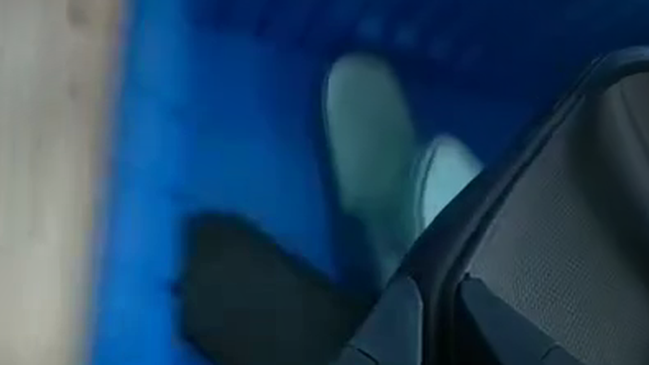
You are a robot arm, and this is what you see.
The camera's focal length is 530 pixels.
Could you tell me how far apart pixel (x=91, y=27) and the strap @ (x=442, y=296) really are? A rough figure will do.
Around 40 cm, point to point.
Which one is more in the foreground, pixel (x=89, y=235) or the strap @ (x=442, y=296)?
It's the strap @ (x=442, y=296).
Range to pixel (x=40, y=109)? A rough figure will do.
Somewhere near 38 cm.
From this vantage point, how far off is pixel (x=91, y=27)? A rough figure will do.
42 cm.
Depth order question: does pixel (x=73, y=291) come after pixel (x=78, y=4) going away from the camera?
No.
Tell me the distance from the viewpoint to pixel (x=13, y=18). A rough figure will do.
39 cm or so.
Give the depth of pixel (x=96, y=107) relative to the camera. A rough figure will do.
40 cm, roughly.
